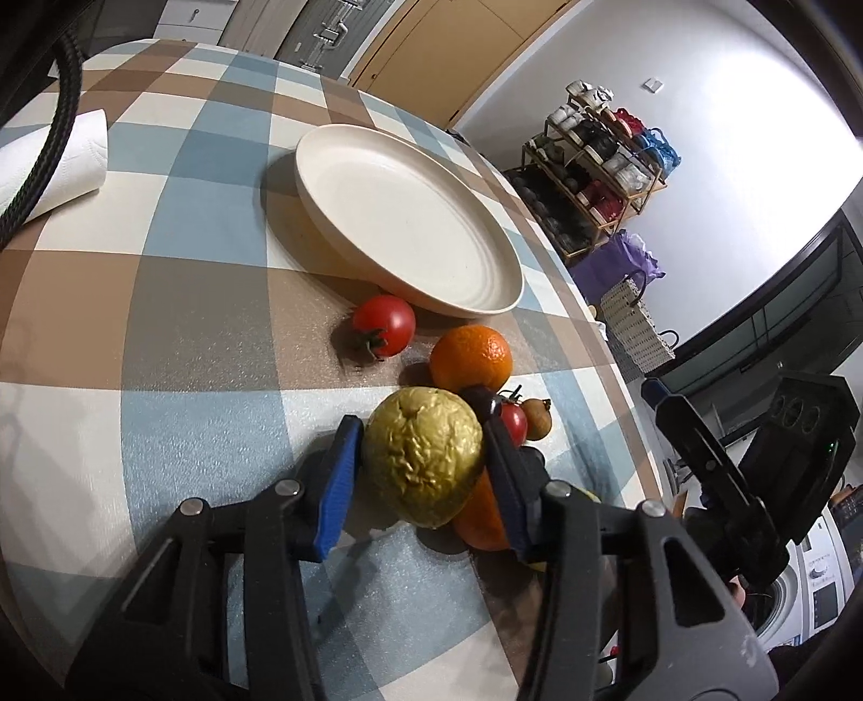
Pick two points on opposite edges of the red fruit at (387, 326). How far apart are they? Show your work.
True size ≈ 3.0 cm
Endpoints: (368, 299), (403, 349)
Size in pixels = √((403 − 368)² + (349 − 299)²) = 61 px
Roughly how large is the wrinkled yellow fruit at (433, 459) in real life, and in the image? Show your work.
True size ≈ 4.1 cm
Endpoints: (367, 424), (476, 482)
Size in pixels = √((476 − 367)² + (482 − 424)²) = 123 px
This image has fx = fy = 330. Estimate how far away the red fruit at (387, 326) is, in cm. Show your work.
Distance = focal length × true size ÷ size in pixels = 330 × 3.0 ÷ 61 = 16.2 cm
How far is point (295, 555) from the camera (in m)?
0.059
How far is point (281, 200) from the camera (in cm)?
19.3
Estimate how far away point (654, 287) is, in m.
1.463
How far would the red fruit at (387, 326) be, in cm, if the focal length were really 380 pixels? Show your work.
Distance = focal length × true size ÷ size in pixels = 380 × 3.0 ÷ 61 = 18.7 cm
